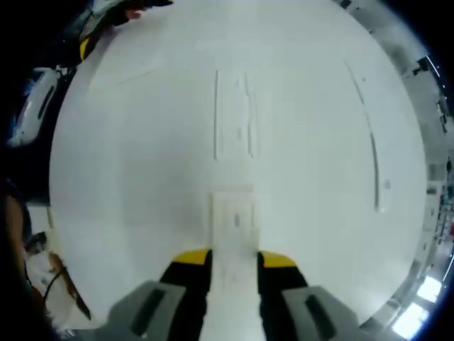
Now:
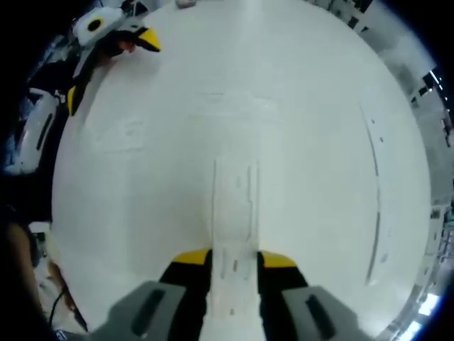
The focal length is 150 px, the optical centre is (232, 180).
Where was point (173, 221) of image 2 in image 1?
[178, 113]
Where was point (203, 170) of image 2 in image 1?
[207, 75]
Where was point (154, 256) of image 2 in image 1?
[155, 152]
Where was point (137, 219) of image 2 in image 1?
[142, 121]
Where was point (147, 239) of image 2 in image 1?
[150, 137]
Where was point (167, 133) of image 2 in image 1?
[176, 57]
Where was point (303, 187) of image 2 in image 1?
[294, 90]
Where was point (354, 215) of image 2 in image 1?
[347, 127]
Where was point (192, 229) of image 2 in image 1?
[196, 117]
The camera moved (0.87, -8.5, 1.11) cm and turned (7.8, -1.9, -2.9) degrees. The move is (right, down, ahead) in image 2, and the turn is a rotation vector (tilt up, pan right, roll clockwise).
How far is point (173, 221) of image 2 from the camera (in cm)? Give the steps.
In image 1: (178, 113)
Lens distortion: too large to triangulate
Estimated depth ≈ 12.3 cm
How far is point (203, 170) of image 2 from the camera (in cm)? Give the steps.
In image 1: (207, 75)
Lens distortion: too large to triangulate
Estimated depth ≈ 13.1 cm
